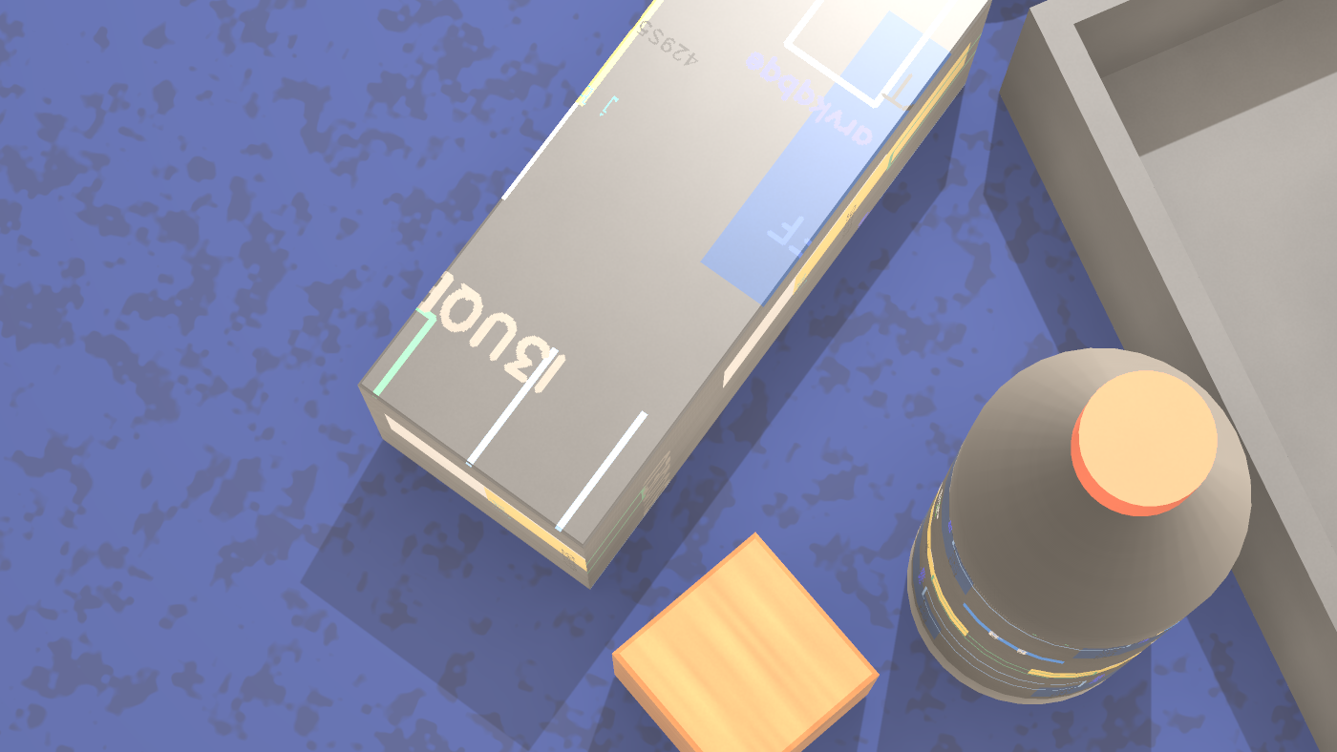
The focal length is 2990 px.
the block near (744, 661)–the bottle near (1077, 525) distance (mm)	150
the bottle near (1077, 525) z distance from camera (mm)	676
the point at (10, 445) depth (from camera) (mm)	864
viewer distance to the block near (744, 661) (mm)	800
